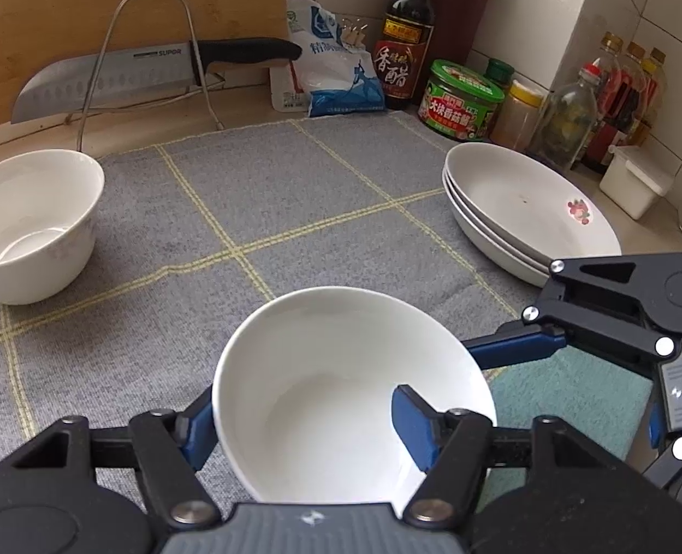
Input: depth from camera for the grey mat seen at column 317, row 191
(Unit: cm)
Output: approx. 32.8cm
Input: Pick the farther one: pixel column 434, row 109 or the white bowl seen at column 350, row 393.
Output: pixel column 434, row 109
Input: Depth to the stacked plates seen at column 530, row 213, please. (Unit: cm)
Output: approx. 38.1cm
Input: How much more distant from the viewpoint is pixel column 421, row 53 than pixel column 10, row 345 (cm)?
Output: approx. 29.8cm
